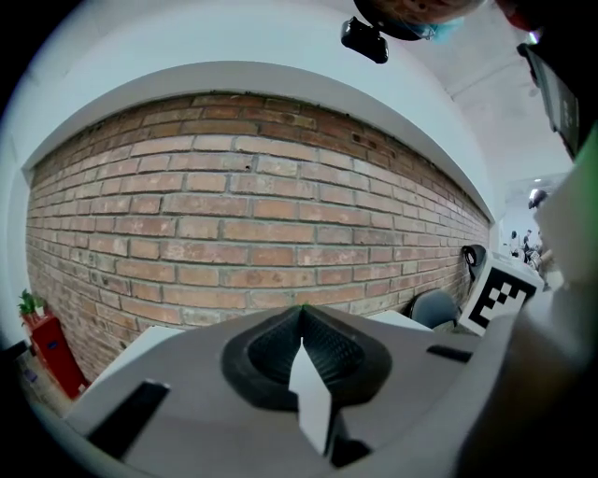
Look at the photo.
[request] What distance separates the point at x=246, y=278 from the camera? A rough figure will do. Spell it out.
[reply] three hundred twenty-three millimetres
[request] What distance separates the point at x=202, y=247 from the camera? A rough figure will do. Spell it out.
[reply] two hundred ninety-seven millimetres
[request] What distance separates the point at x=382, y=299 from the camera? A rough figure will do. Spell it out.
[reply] four hundred thirty-eight millimetres
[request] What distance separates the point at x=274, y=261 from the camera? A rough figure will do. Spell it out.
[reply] three hundred forty-two millimetres
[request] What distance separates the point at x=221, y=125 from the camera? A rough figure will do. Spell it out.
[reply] three hundred millimetres
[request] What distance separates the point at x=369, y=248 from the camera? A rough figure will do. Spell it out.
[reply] four hundred nineteen millimetres
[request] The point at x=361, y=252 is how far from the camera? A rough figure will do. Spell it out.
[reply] four hundred ten millimetres
